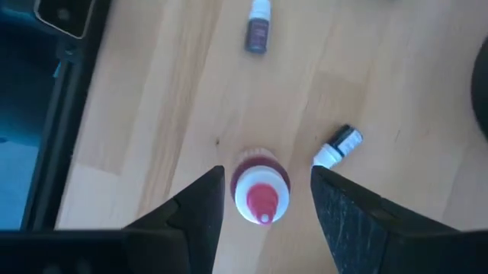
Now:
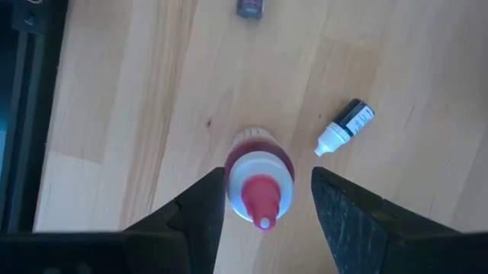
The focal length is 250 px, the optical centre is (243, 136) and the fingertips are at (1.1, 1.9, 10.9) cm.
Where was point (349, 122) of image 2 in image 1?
[340, 144]
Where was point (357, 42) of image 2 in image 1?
[348, 77]
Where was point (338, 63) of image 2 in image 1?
[331, 93]
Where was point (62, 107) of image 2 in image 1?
[89, 124]
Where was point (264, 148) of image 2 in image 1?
[265, 163]
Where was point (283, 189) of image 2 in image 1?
[281, 196]
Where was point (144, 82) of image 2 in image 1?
[162, 104]
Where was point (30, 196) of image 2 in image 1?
[54, 201]
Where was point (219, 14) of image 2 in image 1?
[230, 50]
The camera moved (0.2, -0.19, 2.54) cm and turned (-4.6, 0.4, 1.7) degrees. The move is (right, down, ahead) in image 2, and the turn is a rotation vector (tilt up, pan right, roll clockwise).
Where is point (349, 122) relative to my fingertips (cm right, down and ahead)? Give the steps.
Match in image 1: (340, 144)
Lens distortion: small
With the camera's turn undone = (340, 144) rotated by (4.6, -0.4, -1.7) degrees = (338, 121)
Shift in x = 338 - 349 = -11 px
Pixels from centre = 338 - 243 = 95 px
Depth = (focal length · move right - pixels from centre · move ahead) / shift = (250 · 0.2 - 95 · 2.54) / (-11) = (50 - 241.3) / (-11) = -191.3 / (-11) = 17.4 cm
Right of the camera = (x - centre x) · depth / focal length = (349 - 243) · 17.4 / 250 = 7.4 cm
Down from the camera = (y - centre y) · depth / focal length = (122 - 136) · 17.4 / 250 = -1.0 cm
Offset = (right, down, depth) - fingertips = (7.4, -1.0, 17.4) - (1.1, 1.9, 10.9) = (6.3, -2.9, 6.5) cm
Between the fingers? no
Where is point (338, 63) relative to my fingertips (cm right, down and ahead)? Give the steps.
Match in image 1: (331, 93)
Lens distortion: small
With the camera's turn undone = (331, 93) rotated by (4.6, -0.4, -1.7) degrees = (329, 70)
Shift in x = 329 - 338 = -9 px, too small to triangulate
Estimated depth ≈ 18.2 cm
Right of the camera = (x - centre x) · depth / focal length = (338 - 243) · 18.2 / 250 = 6.9 cm
Down from the camera = (y - centre y) · depth / focal length = (63 - 136) · 18.2 / 250 = -5.3 cm
Offset = (right, down, depth) - fingertips = (6.9, -5.3, 18.2) - (1.1, 1.9, 10.9) = (5.8, -7.2, 7.3) cm
Between the fingers? no
